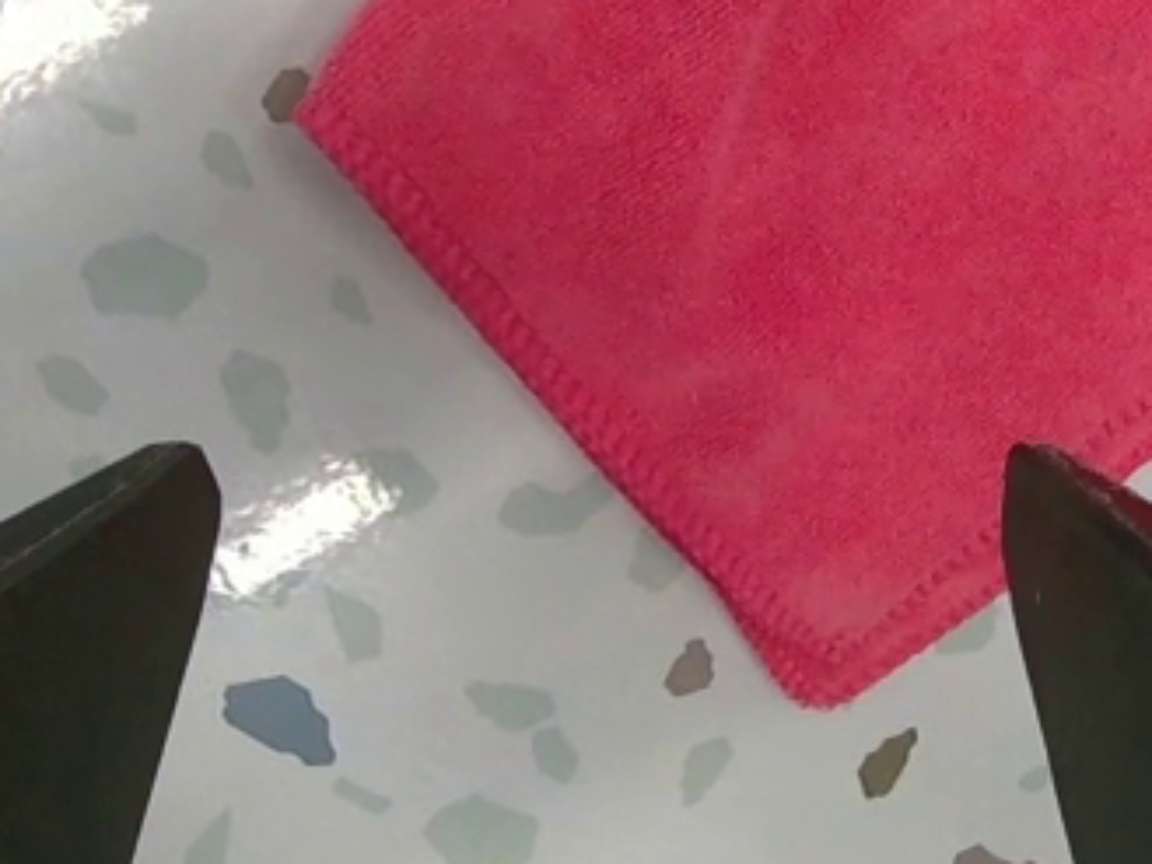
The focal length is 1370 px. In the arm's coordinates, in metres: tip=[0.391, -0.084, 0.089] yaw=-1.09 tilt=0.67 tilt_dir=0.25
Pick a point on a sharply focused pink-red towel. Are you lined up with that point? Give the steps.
Sharply focused pink-red towel: pixel (947, 75)
Spot straight below the gripper: (540, 313)
Offset right in the image: about 0.067 m
Offset up in the image: about 0.038 m
Image right, in the arm's axes = (cos(yaw), sin(yaw)) = (cos(-1.09), sin(-1.09)) = (0.462, -0.887)
Image up, in the arm's axes = (-sin(yaw), cos(yaw)) = (0.887, 0.462)
Move = offset right * image right + offset up * image up = 0.067 * (0.462, -0.887) + 0.038 * (0.887, 0.462) = (0.065, -0.042) m
New position = tip + move = (0.391, -0.084) + (0.065, -0.042) = (0.456, -0.126) m
Distance to move = sqrt(0.065^2 + (-0.042)^2) = 0.077 m
Lined up (within 0.02 m)? 0.077 >= 0.02, so no
